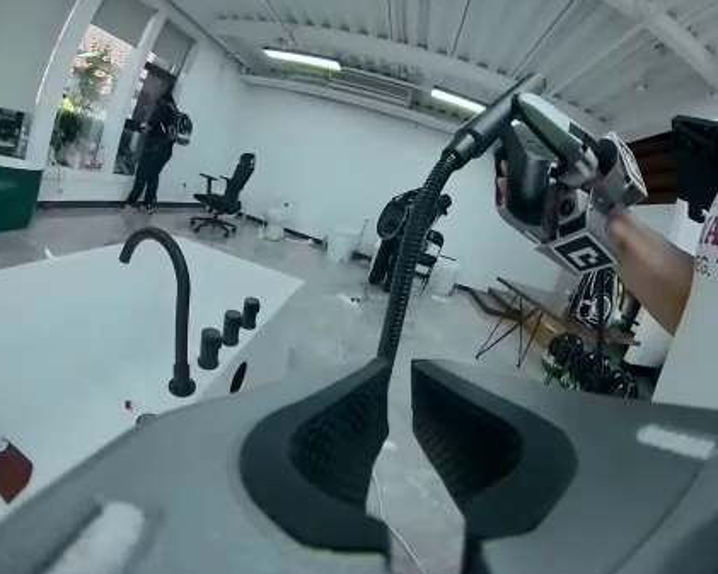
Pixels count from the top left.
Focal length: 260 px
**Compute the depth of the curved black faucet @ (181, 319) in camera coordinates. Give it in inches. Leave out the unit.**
17.2

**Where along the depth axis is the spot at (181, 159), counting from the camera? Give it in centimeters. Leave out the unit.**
323.8

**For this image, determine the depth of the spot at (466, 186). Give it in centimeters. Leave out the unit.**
363.9

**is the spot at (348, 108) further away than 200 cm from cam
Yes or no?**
Yes.

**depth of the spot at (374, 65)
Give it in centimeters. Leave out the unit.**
268.1

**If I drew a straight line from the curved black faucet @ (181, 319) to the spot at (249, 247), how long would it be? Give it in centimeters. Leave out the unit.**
294.6

